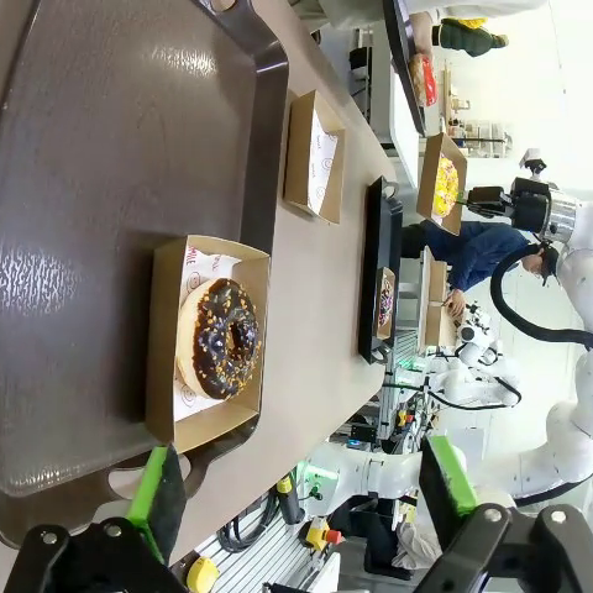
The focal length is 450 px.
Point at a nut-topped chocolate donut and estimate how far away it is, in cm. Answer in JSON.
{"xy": [216, 324], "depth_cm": 32.4}
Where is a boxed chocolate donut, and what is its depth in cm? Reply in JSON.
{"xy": [187, 416], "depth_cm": 32.7}
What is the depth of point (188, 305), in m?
0.310
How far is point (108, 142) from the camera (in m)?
0.246
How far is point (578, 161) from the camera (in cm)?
381.8
